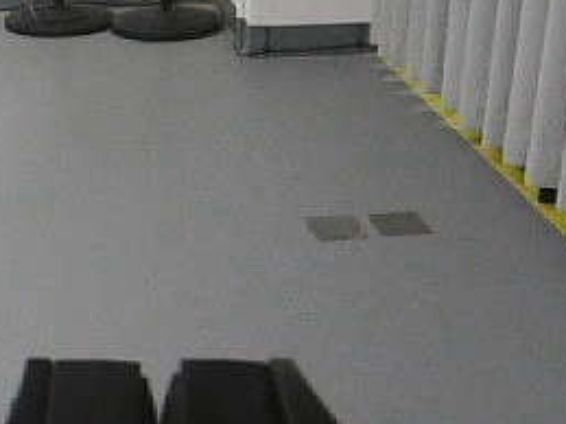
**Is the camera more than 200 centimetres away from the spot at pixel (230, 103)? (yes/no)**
Yes

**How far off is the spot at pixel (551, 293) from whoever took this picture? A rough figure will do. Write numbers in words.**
Two hundred twelve centimetres

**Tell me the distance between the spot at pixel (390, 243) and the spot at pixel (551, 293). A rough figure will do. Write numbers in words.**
Thirty-four centimetres

